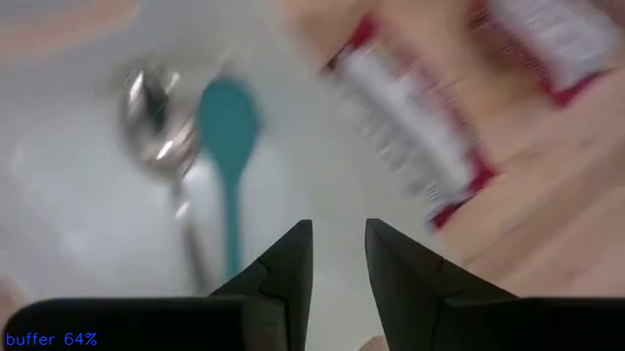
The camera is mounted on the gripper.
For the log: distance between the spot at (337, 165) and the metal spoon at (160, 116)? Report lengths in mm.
116 millimetres
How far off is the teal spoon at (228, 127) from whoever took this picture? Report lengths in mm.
199 millimetres
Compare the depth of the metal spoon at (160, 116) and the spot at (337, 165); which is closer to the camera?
the metal spoon at (160, 116)
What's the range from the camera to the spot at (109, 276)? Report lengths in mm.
163 millimetres
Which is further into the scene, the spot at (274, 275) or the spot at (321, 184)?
the spot at (321, 184)
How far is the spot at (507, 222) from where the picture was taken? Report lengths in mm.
273 millimetres
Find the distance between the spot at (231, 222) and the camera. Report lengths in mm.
190 millimetres
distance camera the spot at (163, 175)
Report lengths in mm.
180 millimetres
